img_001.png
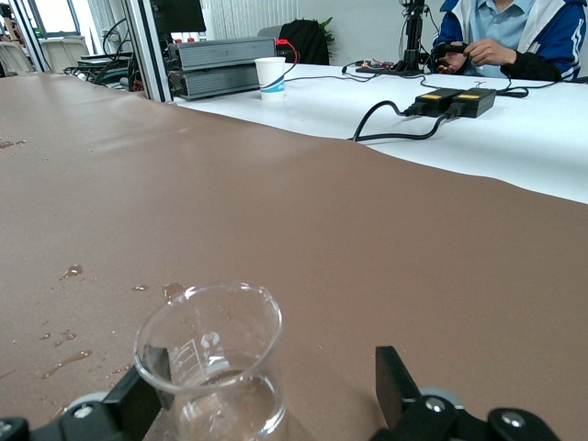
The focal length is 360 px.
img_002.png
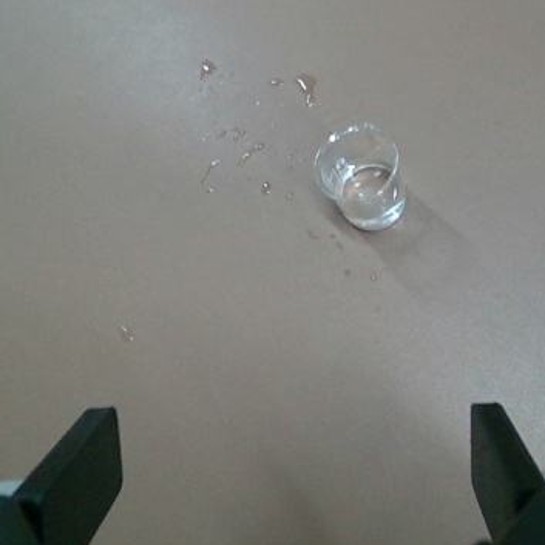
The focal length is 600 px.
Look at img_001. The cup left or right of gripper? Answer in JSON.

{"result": "left"}

